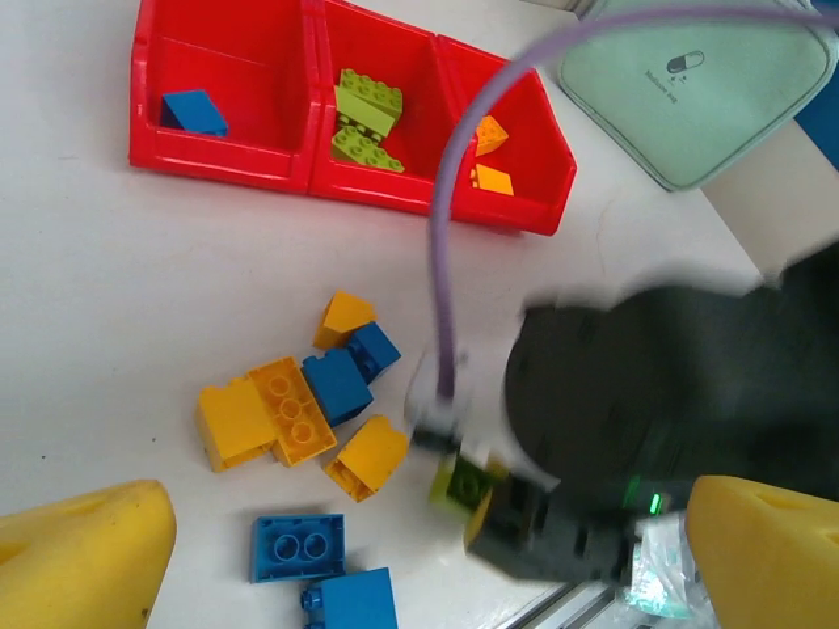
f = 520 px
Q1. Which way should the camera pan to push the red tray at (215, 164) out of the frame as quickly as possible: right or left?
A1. right

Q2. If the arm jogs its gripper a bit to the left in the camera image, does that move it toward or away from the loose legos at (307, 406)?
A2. toward

